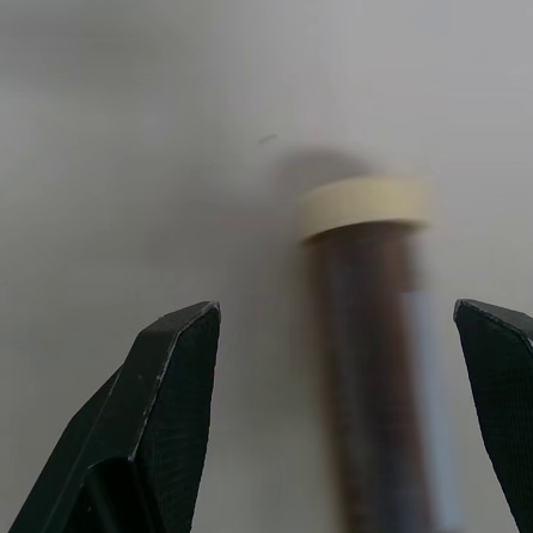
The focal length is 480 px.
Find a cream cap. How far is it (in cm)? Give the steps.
Location: (363, 198)
Edges: (357, 177), (362, 222)
Apparent size = √((362 − 357)² + (222 − 177)²) = 45 px
Real size ≈ 1.2 cm
Depth = focal length × real size ÷ apparent size = 480 × 1.2 ÷ 45 = 12.8 cm
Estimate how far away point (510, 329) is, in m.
0.078
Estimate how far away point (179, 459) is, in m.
0.073
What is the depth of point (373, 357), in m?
0.128
